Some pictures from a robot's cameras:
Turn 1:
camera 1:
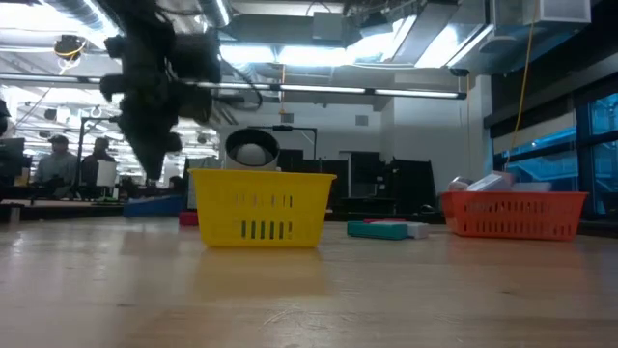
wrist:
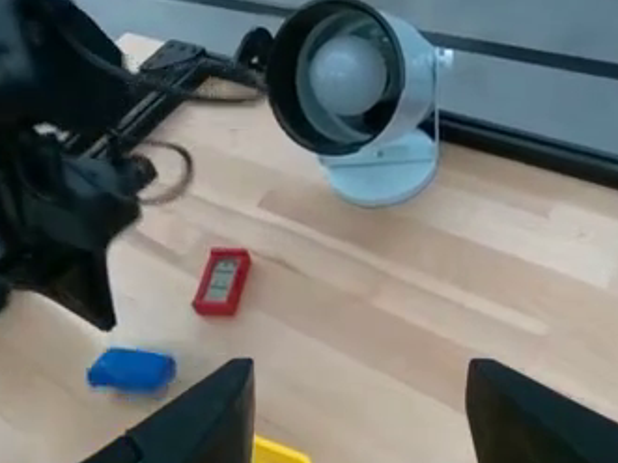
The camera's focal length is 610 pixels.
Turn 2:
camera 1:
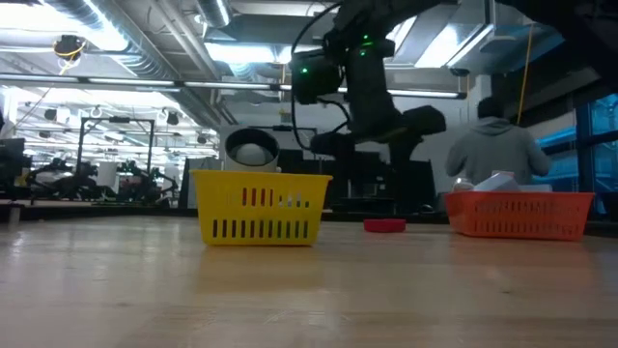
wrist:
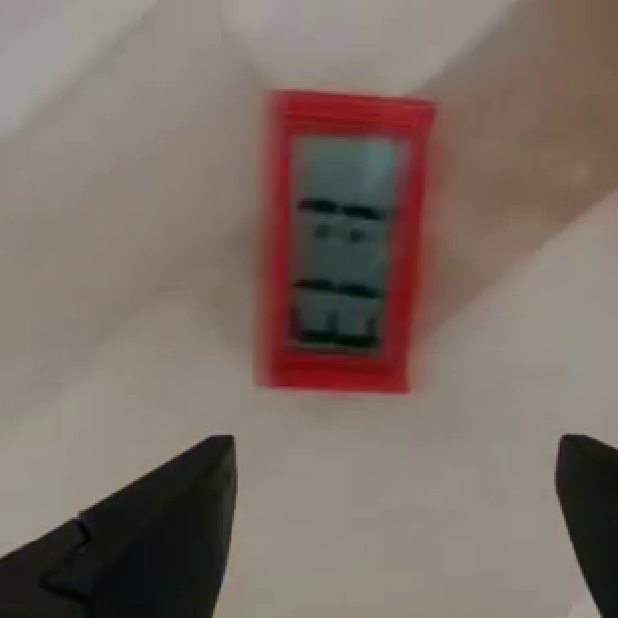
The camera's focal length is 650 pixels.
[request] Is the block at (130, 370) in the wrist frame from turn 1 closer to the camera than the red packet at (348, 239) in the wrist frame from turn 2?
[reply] no
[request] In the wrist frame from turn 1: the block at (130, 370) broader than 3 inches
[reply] no
